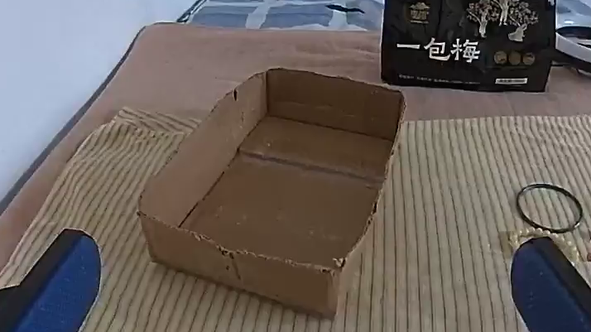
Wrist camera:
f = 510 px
<question>Is the cardboard box at (267, 198) more than 8 centimetres in width?</question>
<answer>yes</answer>
<question>Where is the black pouch vertically in the frame compared to the cardboard box at (267, 198), up or down?</question>
<answer>up</answer>
<question>Judging by the photo, is the cardboard box at (267, 198) more to the left or more to the right than the black pouch?</question>
<answer>left</answer>
